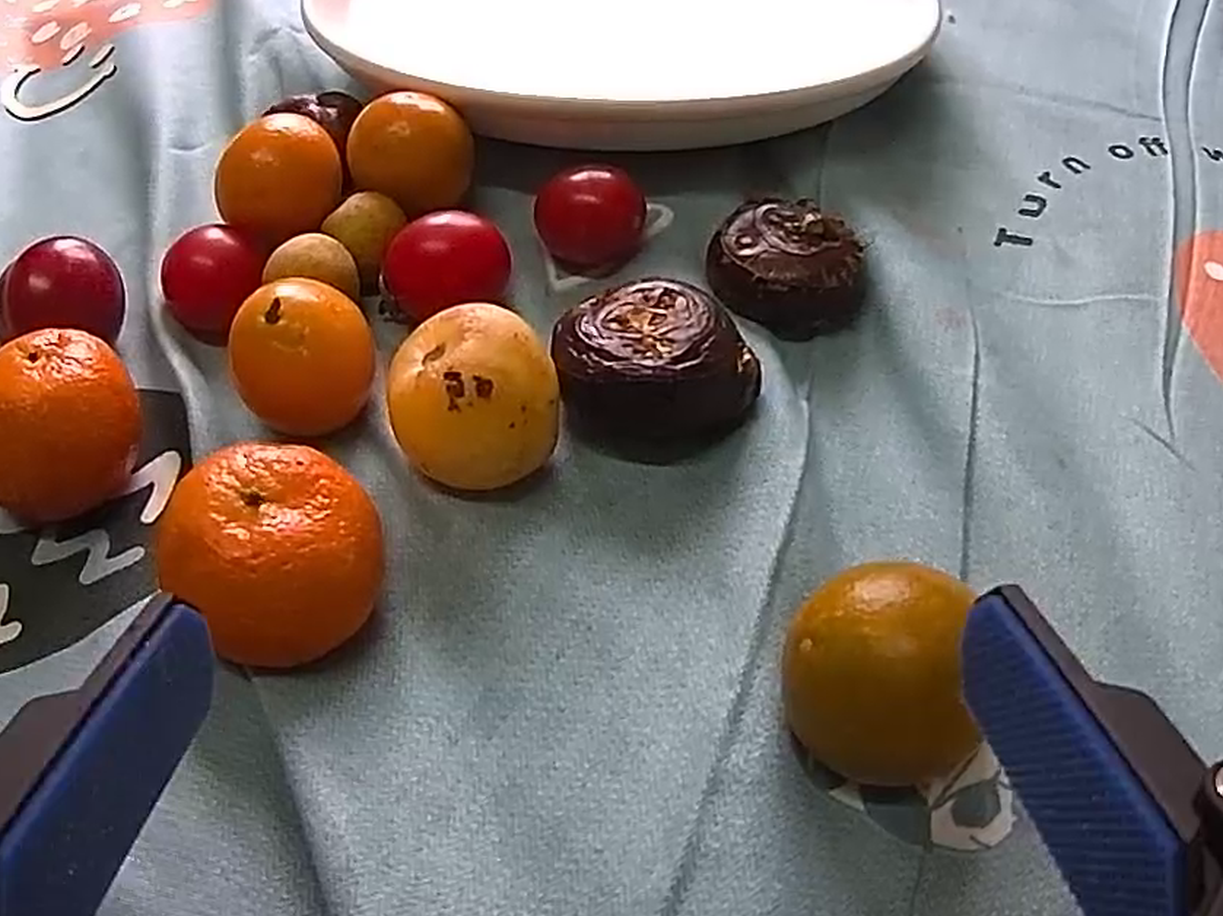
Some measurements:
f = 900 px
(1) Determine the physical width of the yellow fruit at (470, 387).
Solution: roughly 3.5 centimetres
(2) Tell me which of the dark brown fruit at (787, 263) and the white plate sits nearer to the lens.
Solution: the dark brown fruit
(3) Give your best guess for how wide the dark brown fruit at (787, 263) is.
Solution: roughly 4.2 centimetres
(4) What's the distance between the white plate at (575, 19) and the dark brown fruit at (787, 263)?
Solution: roughly 19.0 centimetres
